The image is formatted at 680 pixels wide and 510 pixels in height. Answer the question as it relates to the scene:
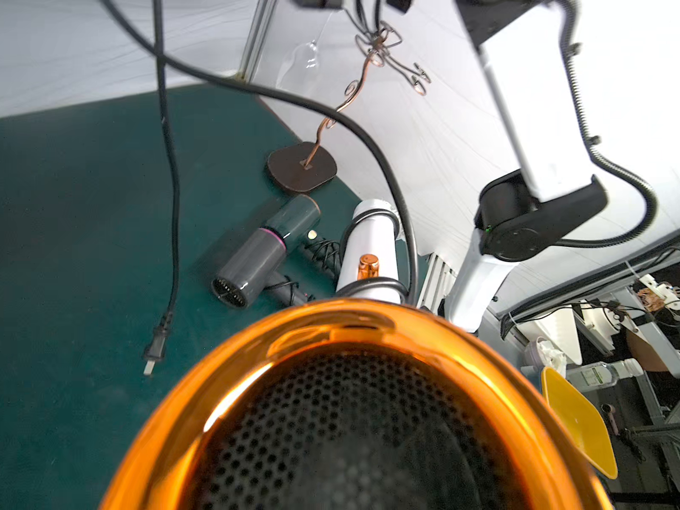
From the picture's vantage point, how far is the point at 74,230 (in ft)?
1.339

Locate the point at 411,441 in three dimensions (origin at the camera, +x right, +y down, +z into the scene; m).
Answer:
(0.017, 0.041, 0.068)

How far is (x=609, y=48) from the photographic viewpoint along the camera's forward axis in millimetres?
474

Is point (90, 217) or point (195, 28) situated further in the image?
point (195, 28)

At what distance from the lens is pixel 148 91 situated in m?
0.593

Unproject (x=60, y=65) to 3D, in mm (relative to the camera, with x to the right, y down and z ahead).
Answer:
(-430, -274, 452)

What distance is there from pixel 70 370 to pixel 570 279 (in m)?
0.981

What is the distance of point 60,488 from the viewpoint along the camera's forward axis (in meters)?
0.299

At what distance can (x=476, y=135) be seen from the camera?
63.8 cm

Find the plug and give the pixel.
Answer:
(154,351)

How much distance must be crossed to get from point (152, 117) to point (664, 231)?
107.7cm

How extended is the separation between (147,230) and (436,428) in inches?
20.06

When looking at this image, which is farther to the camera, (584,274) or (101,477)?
(584,274)

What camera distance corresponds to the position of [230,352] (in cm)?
7.5

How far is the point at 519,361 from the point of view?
31.87 inches

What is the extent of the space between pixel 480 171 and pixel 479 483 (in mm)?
726

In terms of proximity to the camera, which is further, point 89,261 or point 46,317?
point 89,261

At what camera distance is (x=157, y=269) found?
43.8 cm
